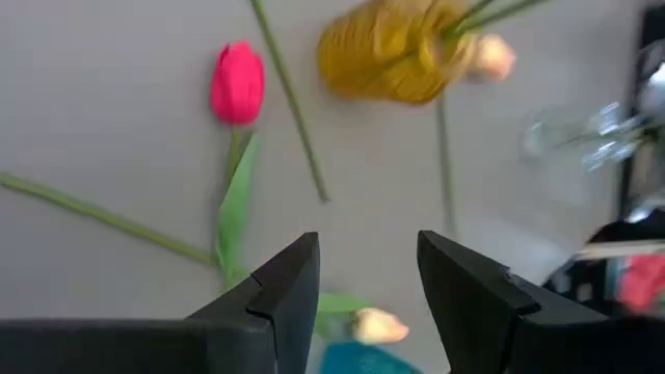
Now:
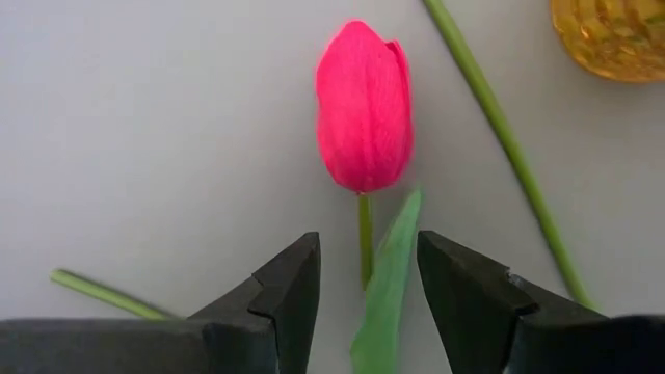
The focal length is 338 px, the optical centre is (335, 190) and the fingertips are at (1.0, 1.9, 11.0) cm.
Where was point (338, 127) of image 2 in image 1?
[232, 90]
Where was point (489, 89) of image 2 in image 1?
[293, 90]
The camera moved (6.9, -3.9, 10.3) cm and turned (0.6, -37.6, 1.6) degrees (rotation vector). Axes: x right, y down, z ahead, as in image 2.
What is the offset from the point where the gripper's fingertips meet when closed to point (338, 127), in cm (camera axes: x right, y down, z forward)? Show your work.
In image 1: (232, 90)
Lens distortion: small
Corrected for the turn = (232, 90) rotated by (-0.6, 37.6, -1.6) degrees = (459, 92)
Shift in x = 459 - 338 = 121 px
Pixels from centre = 459 - 335 = 124 px
Depth = (focal length * move right - pixels from centre * move ahead) / shift = (338 * 6.9 - 124 * 10.3) / 121 = (2332.2 - 1277.2) / 121 = 1055 / 121 = 8.7 cm
Right of the camera = (x - centre x) * depth / focal length = (338 - 335) * 8.7 / 338 = 0.1 cm
Down from the camera = (y - centre y) * depth / focal length = (127 - 190) * 8.7 / 338 = -1.6 cm
Offset = (right, down, depth) - fingertips = (0.1, -1.6, 8.7) - (1.0, 1.9, 11.0) = (-0.9, -3.5, -2.3) cm
Would the fingertips close on that exact spot? no
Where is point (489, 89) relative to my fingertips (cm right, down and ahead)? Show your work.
In image 1: (293, 90)
Lens distortion: too large to triangulate
Estimated depth ≈ 11.9 cm
Right of the camera = (x - centre x) * depth / focal length = (489 - 335) * 11.9 / 338 = 5.4 cm
Down from the camera = (y - centre y) * depth / focal length = (89 - 190) * 11.9 / 338 = -3.6 cm
Offset = (right, down, depth) - fingertips = (5.4, -3.6, 11.9) - (1.0, 1.9, 11.0) = (4.4, -5.5, 0.9) cm
Would the fingertips close on that exact spot? no
